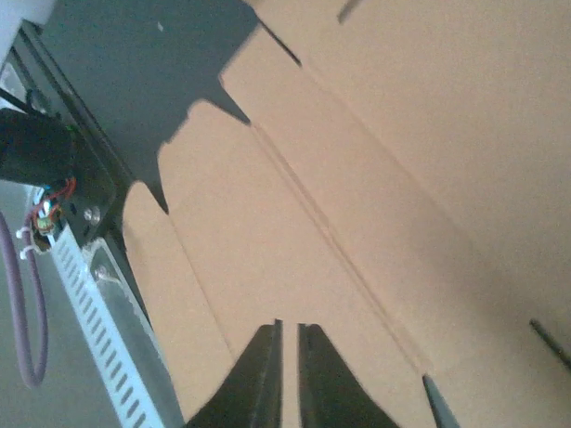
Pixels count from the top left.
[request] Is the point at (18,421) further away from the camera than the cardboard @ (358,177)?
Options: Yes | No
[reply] Yes
